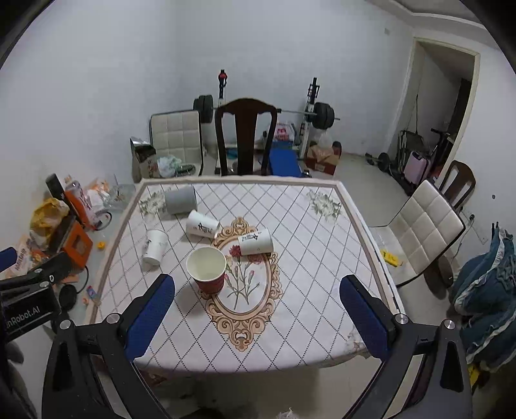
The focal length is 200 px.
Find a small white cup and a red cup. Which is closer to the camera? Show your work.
Small white cup: pixel (199, 224), depth: about 55.5 cm
Red cup: pixel (205, 262), depth: about 42.5 cm
Comparison: 42.5 < 55.5
Answer: red cup
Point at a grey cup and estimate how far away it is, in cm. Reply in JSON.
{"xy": [180, 201], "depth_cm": 60.8}
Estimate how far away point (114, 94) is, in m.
0.715
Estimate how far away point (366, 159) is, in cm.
271.5
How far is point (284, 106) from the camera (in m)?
2.119
